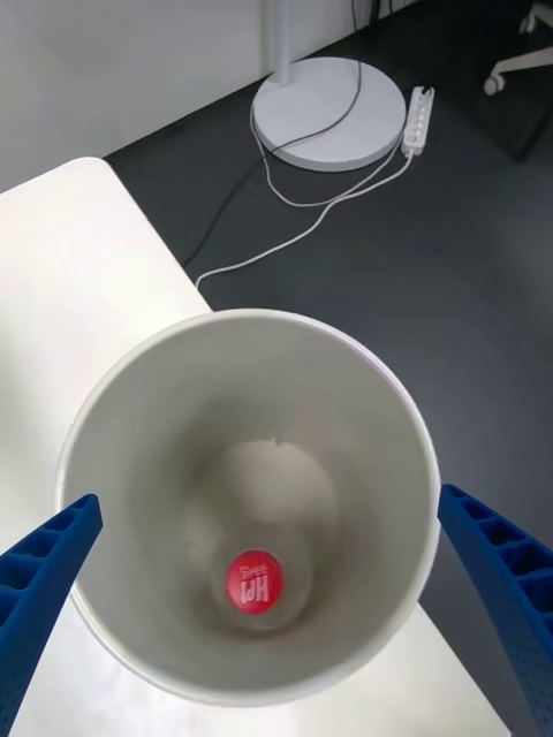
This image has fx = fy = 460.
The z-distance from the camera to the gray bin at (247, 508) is forty-five centimetres.
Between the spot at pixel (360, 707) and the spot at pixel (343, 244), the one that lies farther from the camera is the spot at pixel (343, 244).
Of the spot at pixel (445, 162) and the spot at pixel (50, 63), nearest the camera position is the spot at pixel (50, 63).
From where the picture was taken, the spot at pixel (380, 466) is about thirty-one centimetres away.
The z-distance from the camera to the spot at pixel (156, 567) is thirty-three centimetres.
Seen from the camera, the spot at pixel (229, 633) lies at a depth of thirty-three centimetres.
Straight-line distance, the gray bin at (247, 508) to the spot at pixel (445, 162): one hundred sixty centimetres.
